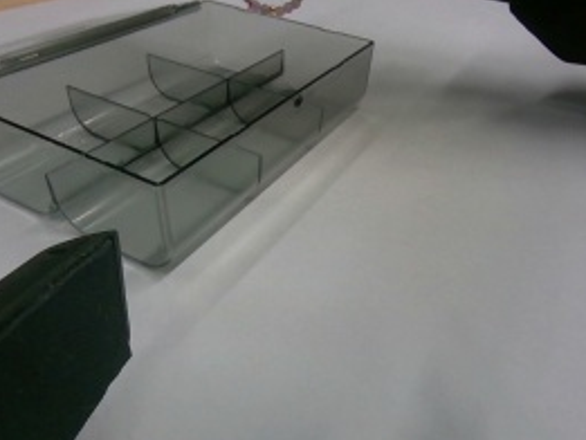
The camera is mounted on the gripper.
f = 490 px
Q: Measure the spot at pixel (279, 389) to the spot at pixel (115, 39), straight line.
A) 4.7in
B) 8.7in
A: B
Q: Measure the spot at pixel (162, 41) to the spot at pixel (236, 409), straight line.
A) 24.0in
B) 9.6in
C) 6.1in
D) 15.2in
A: B
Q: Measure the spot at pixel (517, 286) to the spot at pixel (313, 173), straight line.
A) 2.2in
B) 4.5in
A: B
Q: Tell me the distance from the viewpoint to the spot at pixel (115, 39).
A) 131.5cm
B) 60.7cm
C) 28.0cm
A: C
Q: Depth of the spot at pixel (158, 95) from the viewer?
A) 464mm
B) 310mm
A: B
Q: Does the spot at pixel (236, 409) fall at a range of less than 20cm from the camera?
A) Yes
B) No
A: A
